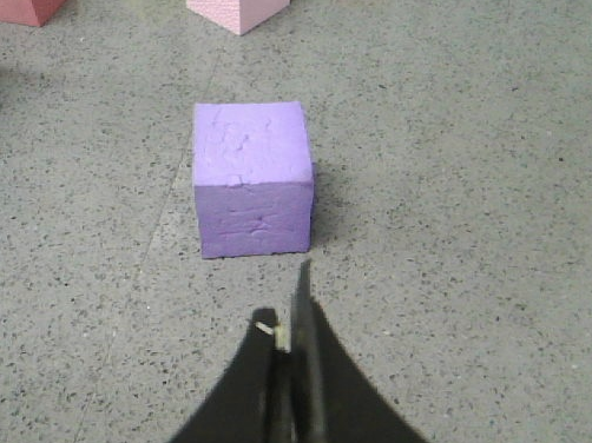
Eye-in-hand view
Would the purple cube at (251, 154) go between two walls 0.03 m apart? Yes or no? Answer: No.
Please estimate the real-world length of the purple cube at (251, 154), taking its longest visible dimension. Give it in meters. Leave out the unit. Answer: 0.080
